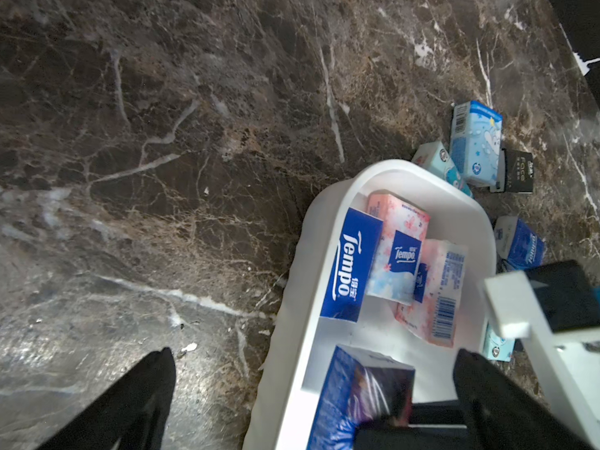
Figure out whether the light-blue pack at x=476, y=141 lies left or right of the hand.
right

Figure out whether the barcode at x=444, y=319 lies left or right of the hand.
right

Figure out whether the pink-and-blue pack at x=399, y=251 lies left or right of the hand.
right

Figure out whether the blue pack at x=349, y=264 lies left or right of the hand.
right

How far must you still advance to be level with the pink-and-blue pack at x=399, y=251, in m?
0.113 meters

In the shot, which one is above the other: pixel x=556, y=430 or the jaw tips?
the jaw tips

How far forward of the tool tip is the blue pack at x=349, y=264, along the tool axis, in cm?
9.0 centimeters

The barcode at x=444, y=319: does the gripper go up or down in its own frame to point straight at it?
down

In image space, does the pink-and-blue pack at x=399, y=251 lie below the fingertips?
no

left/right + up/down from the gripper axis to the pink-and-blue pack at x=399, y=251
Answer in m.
0.060 meters to the right; 0.035 meters down

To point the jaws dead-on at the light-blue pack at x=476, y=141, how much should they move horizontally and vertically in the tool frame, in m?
0.154 meters to the right; 0.021 meters up

